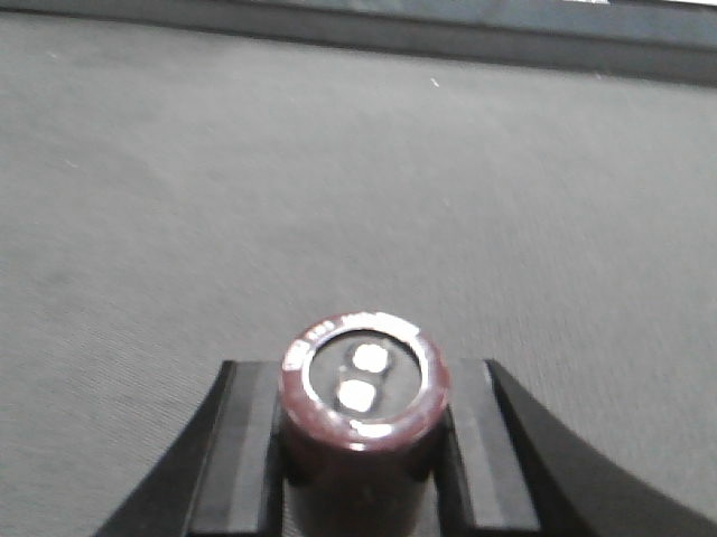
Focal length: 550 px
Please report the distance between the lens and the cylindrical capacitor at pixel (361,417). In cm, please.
9.4 cm
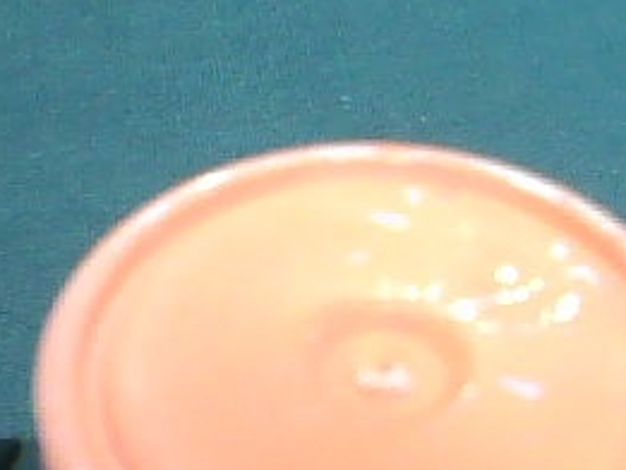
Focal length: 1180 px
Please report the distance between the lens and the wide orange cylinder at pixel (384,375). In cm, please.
8.3 cm
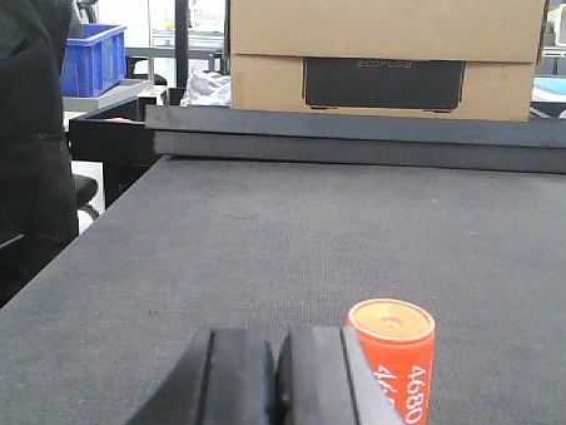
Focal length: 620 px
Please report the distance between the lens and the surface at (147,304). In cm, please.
50.1 cm
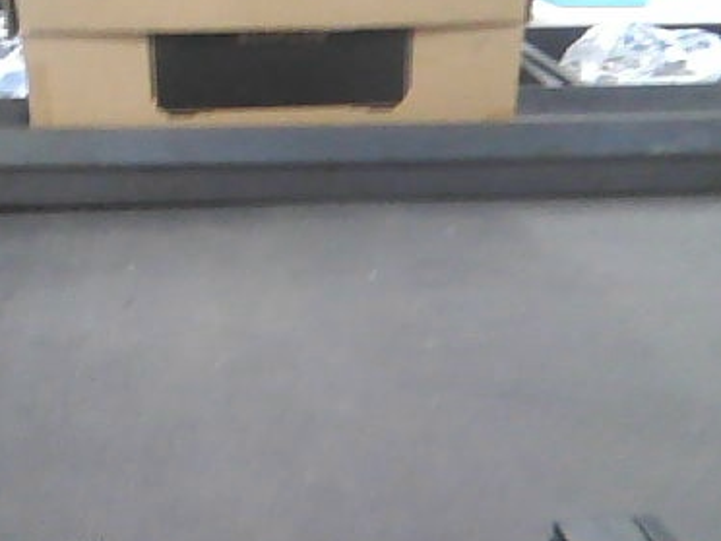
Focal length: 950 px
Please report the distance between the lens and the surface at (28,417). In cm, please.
55.7 cm
